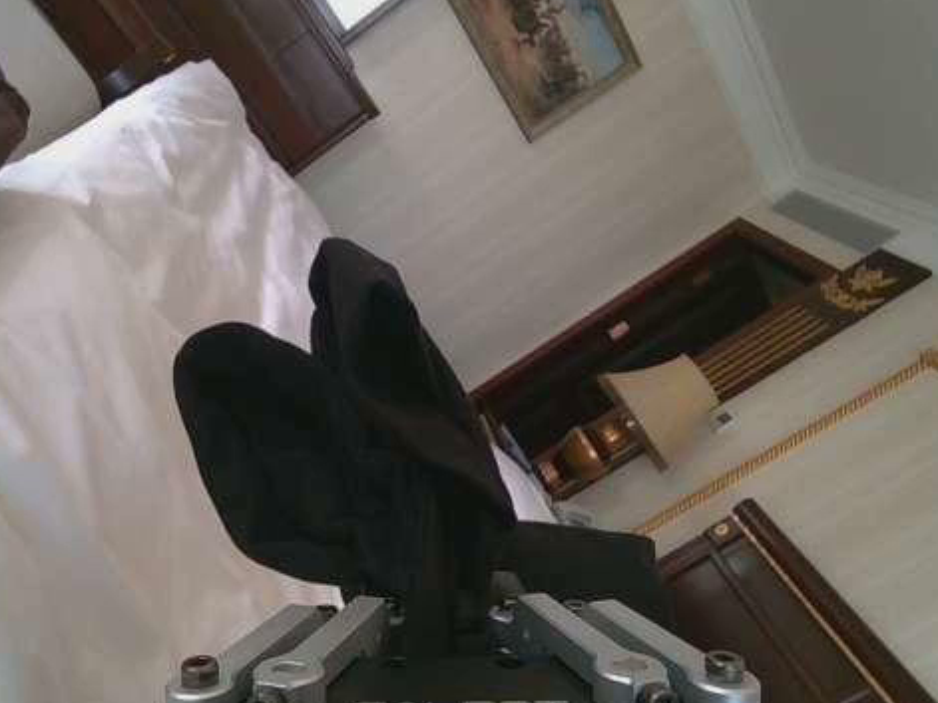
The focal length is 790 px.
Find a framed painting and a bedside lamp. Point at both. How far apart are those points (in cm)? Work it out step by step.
Framed painting: pixel (534, 8), depth ≈ 330.5 cm
Bedside lamp: pixel (666, 399), depth ≈ 281.7 cm
Difference in the image plane ≈ 170.3 cm
Depth difference = 330.5 − 281.7 = 48.8 cm
Distance = √(difference in the image plane² + depth difference²) = √(170.3² + 48.8²) = 177.2 cm
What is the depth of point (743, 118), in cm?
364.8
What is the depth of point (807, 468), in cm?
263.5
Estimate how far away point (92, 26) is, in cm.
266.9
